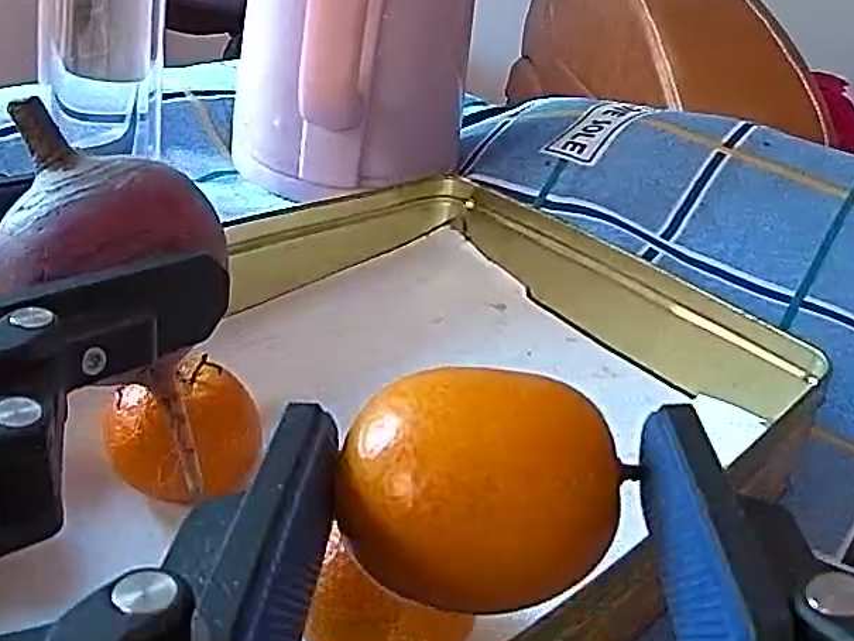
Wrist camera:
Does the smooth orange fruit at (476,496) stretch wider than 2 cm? yes
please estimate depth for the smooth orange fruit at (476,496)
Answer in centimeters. 10.3
